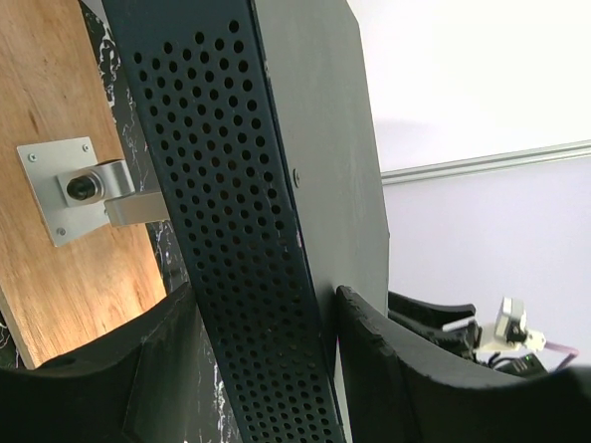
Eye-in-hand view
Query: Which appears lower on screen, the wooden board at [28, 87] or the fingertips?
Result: the fingertips
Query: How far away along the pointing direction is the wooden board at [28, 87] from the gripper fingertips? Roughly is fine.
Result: around 27 centimeters
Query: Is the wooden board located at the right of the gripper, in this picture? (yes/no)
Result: no
